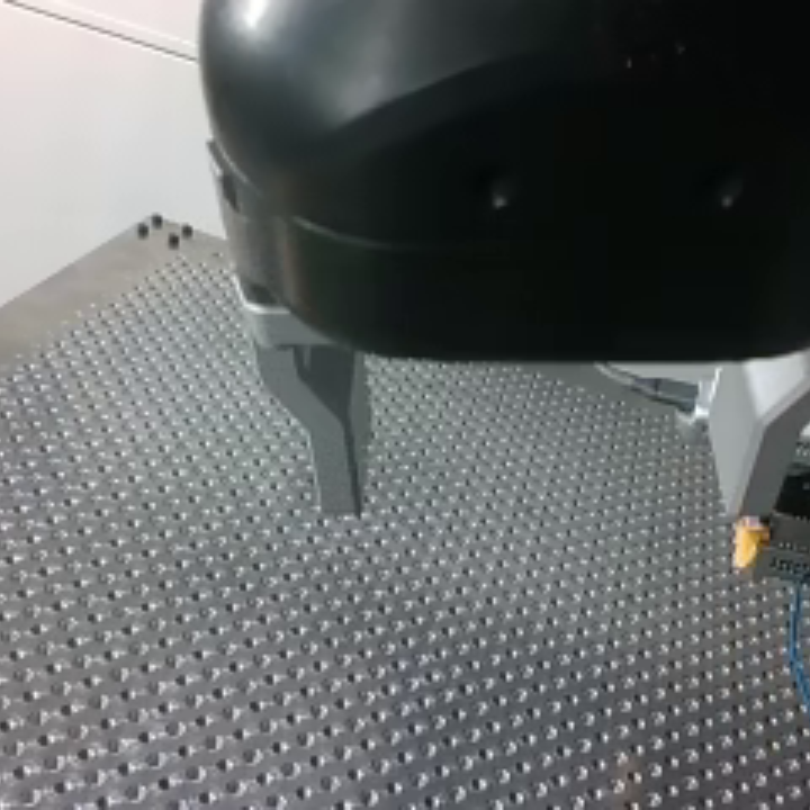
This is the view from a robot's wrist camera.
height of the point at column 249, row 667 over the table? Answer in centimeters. It's 0.0 cm up.
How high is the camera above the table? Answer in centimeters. It's 41.3 cm up.
